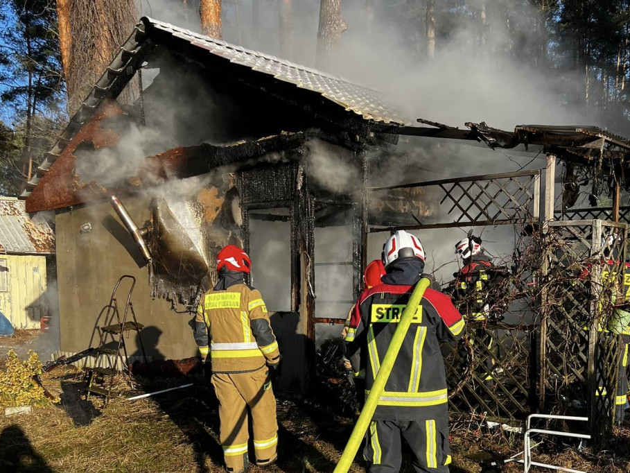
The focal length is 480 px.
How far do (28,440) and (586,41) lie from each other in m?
29.2

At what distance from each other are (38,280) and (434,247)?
15671mm

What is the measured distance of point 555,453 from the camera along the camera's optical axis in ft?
16.5

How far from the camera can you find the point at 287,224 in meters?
10.3

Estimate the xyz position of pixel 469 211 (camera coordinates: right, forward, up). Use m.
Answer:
(3.95, 12.18, 0.63)

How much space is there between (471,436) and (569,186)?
389 cm

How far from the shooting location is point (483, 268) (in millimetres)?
5952

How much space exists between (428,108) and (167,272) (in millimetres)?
6659

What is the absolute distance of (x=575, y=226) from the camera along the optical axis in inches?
211

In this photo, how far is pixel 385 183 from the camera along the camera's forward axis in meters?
8.93

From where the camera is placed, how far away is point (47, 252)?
18346mm

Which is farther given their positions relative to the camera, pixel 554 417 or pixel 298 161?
pixel 298 161

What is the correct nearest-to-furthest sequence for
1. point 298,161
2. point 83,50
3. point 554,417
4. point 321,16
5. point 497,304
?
point 554,417 < point 497,304 < point 298,161 < point 83,50 < point 321,16

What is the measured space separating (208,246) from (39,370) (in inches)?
127

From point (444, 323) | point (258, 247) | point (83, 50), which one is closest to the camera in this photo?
point (444, 323)

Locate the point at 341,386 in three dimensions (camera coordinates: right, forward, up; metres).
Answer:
(0.39, 7.05, -2.21)

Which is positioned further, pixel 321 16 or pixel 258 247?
pixel 321 16

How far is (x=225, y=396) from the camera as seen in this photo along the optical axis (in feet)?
16.4

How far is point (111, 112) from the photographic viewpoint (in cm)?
991

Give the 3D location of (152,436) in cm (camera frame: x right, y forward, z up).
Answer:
(-210, 621, -258)

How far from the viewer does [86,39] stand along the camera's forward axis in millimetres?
13403

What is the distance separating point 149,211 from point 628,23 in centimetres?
2236

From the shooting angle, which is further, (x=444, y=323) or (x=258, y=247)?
(x=258, y=247)
